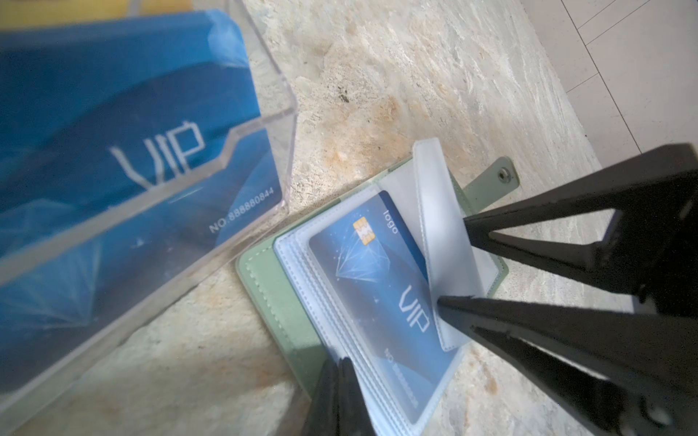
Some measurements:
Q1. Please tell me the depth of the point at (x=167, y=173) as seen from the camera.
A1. 2.5 in.

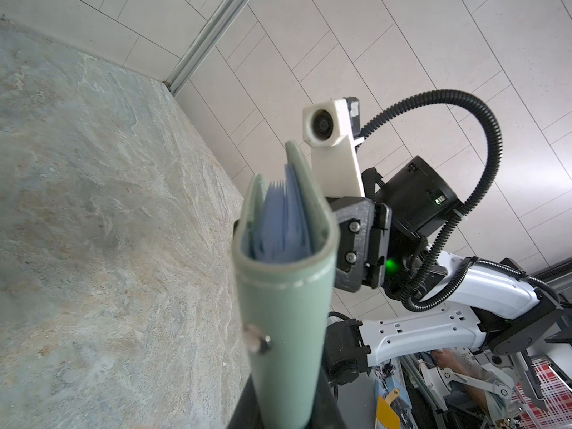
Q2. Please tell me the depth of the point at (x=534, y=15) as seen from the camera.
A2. 20.7 in.

